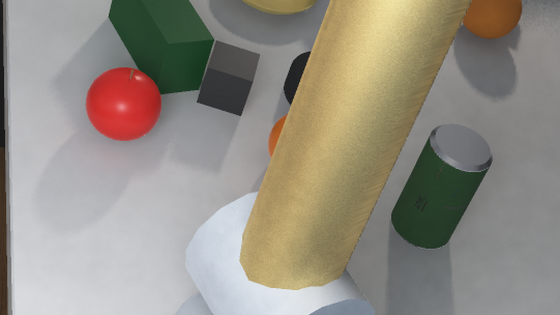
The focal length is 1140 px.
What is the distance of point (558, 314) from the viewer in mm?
1155

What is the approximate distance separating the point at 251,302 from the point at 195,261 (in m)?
0.072

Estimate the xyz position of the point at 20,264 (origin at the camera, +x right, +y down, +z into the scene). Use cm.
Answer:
(-22.6, 9.3, 101.3)

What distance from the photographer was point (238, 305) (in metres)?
0.878

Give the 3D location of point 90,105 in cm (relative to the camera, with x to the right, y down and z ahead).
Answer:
(-18.4, -5.1, 112.5)

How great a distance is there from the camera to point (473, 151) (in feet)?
3.629

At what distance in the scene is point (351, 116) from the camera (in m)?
0.747

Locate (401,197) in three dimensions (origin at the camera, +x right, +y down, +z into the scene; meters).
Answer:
(0.123, 0.041, 1.162)

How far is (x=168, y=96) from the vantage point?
122.8 centimetres

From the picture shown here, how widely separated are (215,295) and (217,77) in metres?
0.364

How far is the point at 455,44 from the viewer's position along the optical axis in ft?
4.790

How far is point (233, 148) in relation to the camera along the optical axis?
3.929 feet

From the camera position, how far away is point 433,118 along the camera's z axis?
133.2 centimetres

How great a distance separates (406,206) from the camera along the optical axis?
1.149 metres
